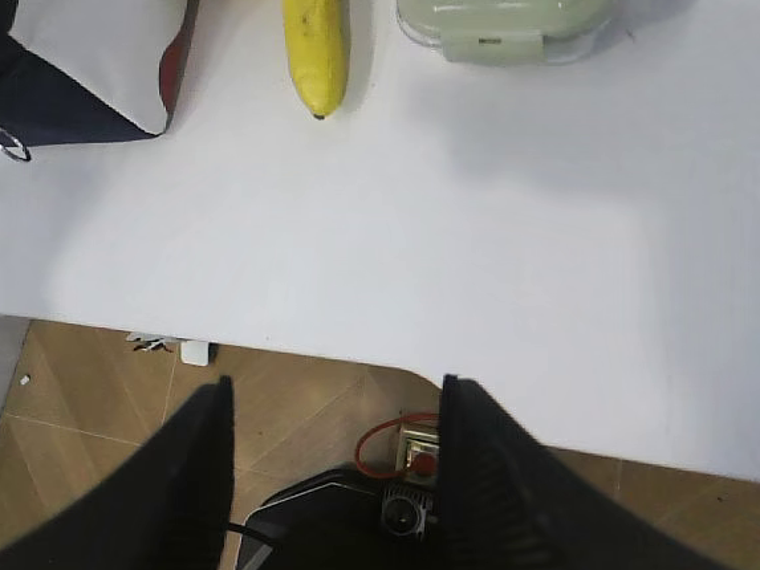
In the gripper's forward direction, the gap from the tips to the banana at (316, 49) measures 273 millimetres.
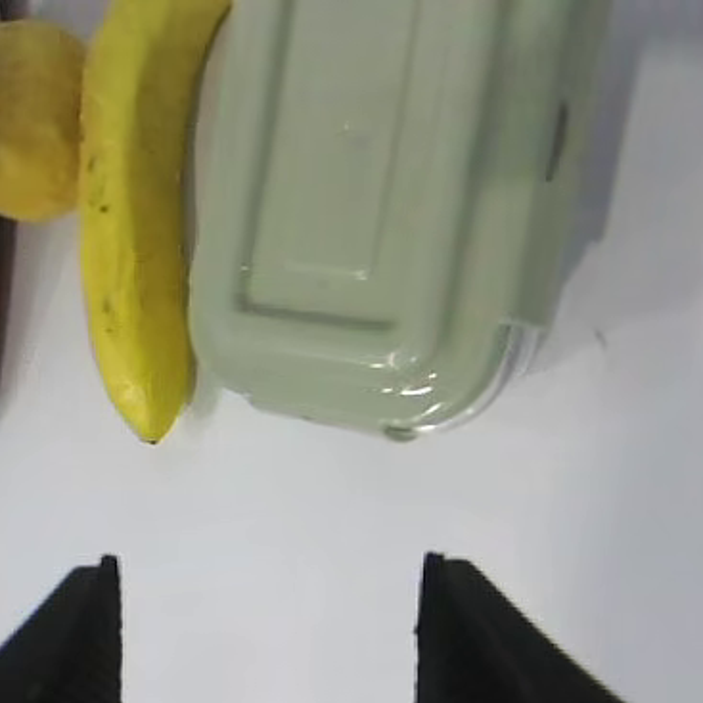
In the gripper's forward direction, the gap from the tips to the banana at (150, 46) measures 250 millimetres.
